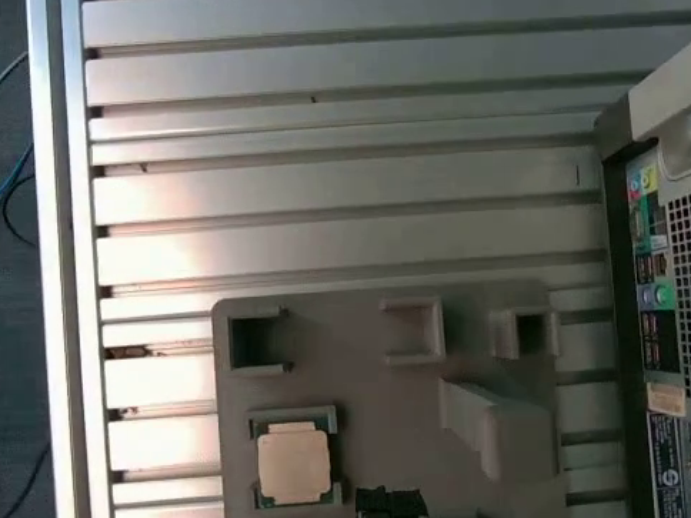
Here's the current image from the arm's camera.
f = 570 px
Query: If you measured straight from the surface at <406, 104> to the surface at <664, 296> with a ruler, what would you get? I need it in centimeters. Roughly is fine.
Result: 20 cm
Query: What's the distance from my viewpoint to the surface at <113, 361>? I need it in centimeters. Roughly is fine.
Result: 36 cm
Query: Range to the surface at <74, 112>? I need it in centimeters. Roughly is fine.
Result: 38 cm
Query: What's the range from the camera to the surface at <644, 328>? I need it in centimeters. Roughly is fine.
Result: 34 cm
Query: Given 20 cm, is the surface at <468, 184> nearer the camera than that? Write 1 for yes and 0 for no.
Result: 0
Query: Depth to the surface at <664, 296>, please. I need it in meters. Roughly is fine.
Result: 0.32 m
